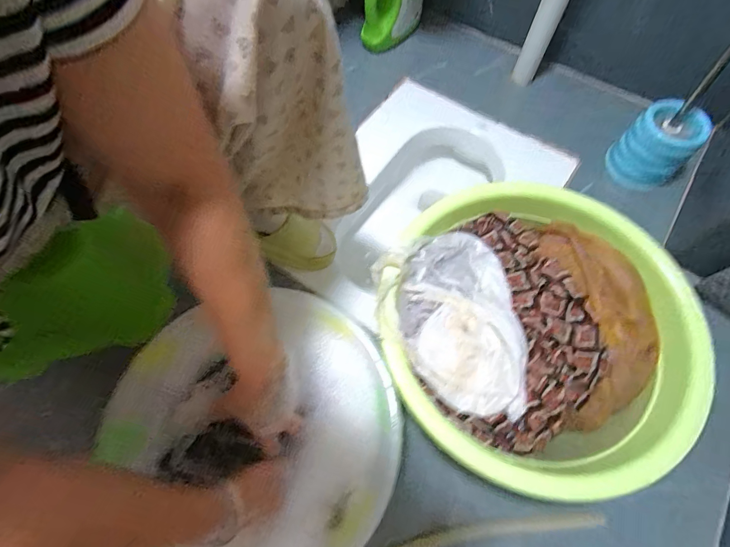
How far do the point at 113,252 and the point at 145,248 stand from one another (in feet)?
0.13

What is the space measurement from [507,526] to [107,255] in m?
0.68

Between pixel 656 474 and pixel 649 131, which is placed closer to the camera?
pixel 656 474

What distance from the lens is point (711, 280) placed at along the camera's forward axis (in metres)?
0.58

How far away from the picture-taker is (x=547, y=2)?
775 mm

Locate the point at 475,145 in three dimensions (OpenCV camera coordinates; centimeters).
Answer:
(25.4, -29.5, 83.2)

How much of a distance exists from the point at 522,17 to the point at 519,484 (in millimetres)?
964

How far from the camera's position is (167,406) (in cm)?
47.4

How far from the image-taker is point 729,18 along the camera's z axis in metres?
0.66

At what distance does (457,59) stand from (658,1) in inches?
14.92

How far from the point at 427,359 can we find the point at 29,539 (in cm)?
37.7

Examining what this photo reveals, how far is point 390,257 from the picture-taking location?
0.48 m

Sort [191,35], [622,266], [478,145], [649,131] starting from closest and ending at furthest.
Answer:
[191,35] < [622,266] < [649,131] < [478,145]

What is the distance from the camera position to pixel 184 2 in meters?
0.25

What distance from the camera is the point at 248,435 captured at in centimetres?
43.7

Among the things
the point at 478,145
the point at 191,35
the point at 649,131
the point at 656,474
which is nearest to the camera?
the point at 191,35

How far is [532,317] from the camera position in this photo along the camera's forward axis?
0.46 meters

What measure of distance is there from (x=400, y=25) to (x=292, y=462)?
0.95 meters

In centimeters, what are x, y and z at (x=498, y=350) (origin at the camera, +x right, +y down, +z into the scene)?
(16.5, 9.6, 44.9)

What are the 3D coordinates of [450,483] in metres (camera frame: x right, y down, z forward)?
(0.123, 0.303, 0.522)

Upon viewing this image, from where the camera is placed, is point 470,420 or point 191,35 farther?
point 470,420

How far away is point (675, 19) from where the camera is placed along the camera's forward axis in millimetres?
698

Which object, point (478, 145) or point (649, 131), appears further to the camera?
point (478, 145)
